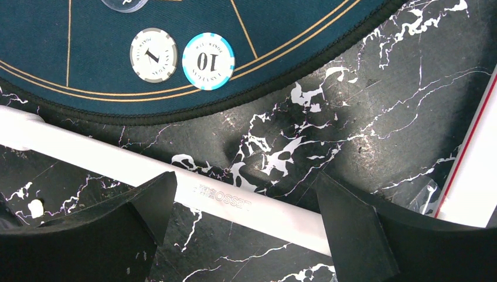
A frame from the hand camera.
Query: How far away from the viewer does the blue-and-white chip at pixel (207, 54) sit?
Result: 18.3 cm or so.
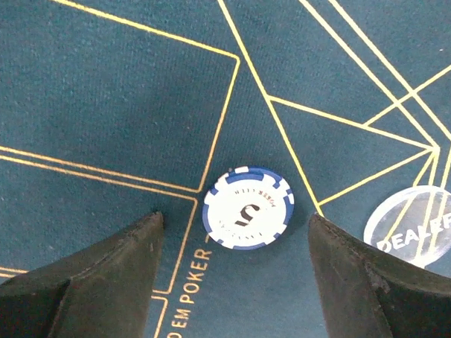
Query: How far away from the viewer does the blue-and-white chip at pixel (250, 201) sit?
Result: 14.2 cm or so.
